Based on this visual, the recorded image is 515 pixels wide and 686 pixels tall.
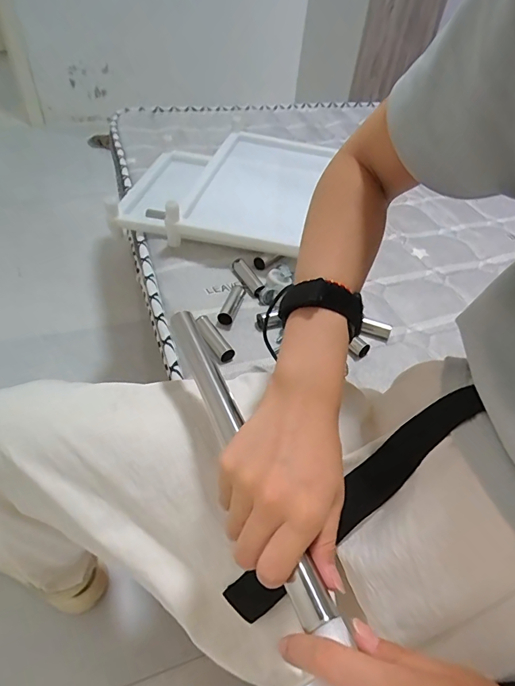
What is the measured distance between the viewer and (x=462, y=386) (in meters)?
0.303

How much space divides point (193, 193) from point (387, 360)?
1.542ft

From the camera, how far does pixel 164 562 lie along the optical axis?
0.341 m

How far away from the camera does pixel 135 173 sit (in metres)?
0.878

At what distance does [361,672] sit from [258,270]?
0.577 meters

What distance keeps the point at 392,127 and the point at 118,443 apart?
0.322 metres

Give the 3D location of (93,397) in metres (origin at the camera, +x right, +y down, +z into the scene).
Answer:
(-0.147, 0.048, 0.371)

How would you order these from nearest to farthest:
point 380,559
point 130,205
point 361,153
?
point 380,559 → point 361,153 → point 130,205

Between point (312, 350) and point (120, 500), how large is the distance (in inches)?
8.21

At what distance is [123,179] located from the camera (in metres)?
0.904

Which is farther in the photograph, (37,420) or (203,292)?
(203,292)

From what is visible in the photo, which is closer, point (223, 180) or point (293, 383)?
point (293, 383)

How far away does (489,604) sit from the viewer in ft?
0.737

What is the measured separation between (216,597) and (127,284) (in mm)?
987

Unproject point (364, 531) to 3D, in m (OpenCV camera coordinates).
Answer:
(0.075, 0.131, 0.290)

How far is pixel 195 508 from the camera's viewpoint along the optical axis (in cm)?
33.7

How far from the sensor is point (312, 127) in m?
1.233

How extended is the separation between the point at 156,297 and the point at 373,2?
2049mm

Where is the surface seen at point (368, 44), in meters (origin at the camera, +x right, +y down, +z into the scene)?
(0.532, -1.437, 2.001)

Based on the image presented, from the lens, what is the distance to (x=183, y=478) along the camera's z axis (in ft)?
1.121

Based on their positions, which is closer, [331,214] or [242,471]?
[242,471]

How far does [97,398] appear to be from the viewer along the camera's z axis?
369 mm

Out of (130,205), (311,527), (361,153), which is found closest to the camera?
(311,527)
